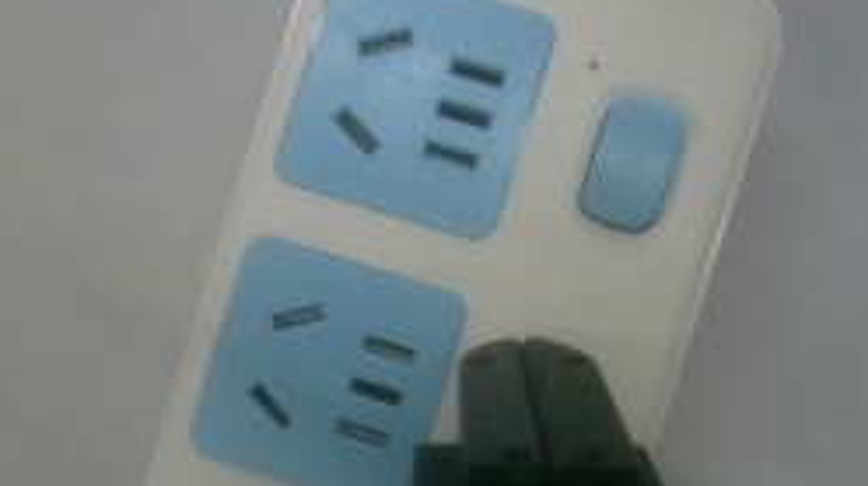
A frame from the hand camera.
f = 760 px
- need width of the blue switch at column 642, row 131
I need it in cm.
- 1.1 cm
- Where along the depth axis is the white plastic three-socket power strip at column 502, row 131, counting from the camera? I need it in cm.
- 10.6 cm
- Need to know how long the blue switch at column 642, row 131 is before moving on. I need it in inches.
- 0.7 in
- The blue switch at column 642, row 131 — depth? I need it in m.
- 0.101 m
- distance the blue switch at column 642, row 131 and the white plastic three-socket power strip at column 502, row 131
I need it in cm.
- 1.9 cm
